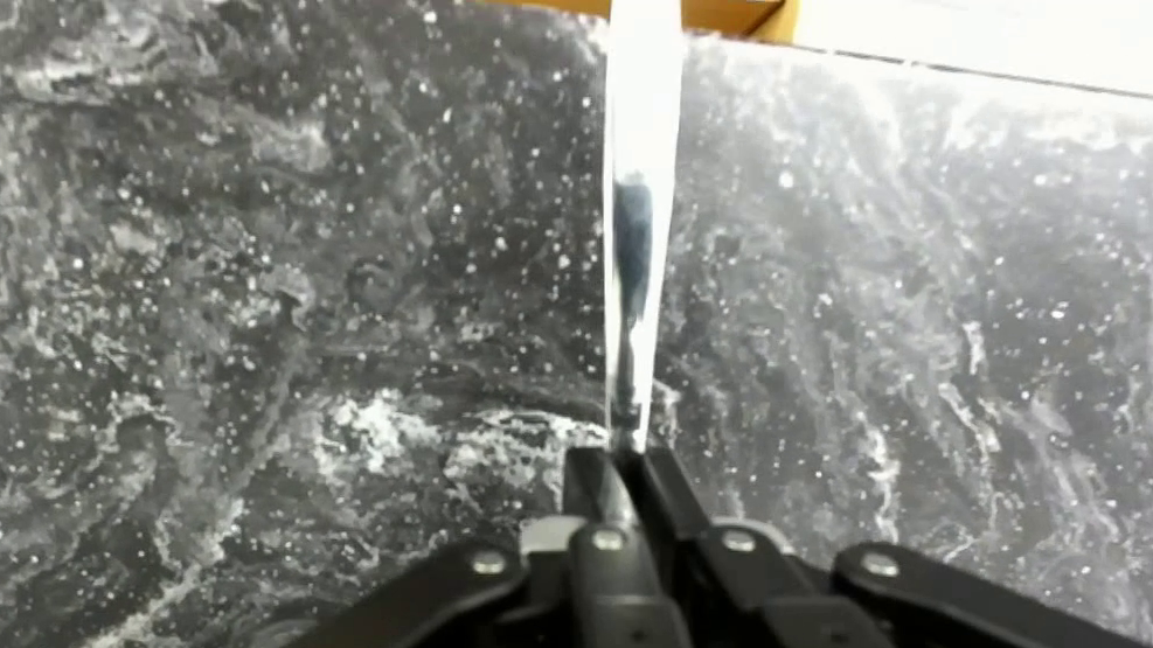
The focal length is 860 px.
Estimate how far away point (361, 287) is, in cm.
20.3
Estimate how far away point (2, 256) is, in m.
0.20
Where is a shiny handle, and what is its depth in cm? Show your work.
Position in the image: (645, 50)
Endpoints: (603, 223), (668, 227)
Size in the image = √((668 - 603)² + (227 - 223)²) = 65 px
True size ≈ 1.1 cm
Distance from the camera = focal length × true size / size in the image = 860 × 1.1 / 65 = 14.6 cm
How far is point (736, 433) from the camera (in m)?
0.21
